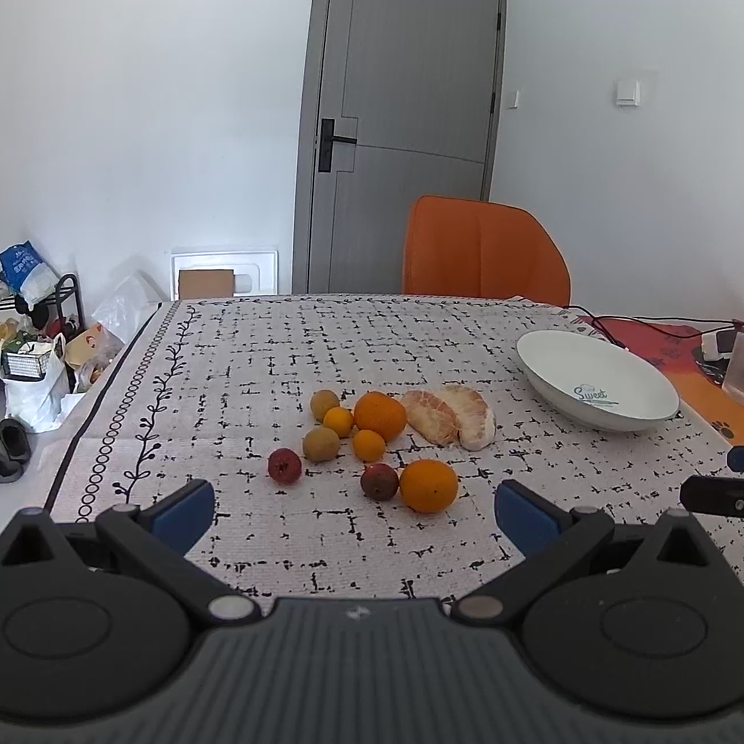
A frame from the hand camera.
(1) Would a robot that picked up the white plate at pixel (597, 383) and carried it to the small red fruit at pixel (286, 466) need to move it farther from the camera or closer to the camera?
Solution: Closer
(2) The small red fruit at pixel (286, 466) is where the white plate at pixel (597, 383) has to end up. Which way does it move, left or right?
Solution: Left
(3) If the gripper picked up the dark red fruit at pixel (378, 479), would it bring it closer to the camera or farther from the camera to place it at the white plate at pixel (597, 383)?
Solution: Farther
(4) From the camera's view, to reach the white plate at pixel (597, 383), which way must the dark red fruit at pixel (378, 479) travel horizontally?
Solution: Right
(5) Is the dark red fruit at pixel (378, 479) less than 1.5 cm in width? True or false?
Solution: False
